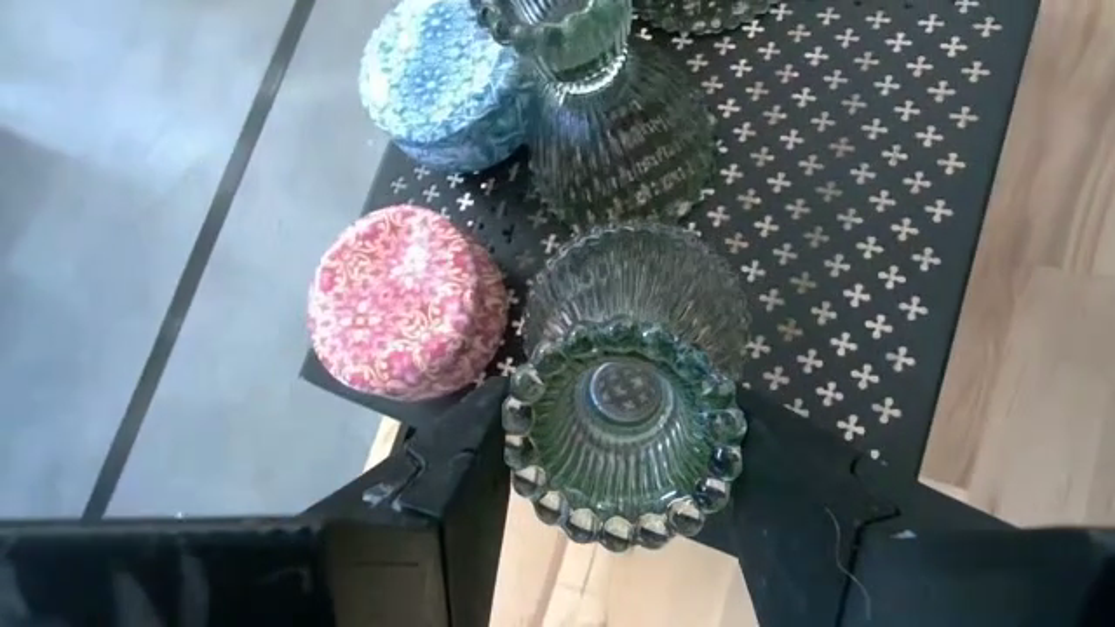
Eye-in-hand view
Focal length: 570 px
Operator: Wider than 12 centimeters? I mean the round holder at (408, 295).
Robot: Nope.
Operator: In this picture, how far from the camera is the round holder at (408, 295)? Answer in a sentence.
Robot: By my estimate, the round holder at (408, 295) is 17.2 centimeters from the camera.
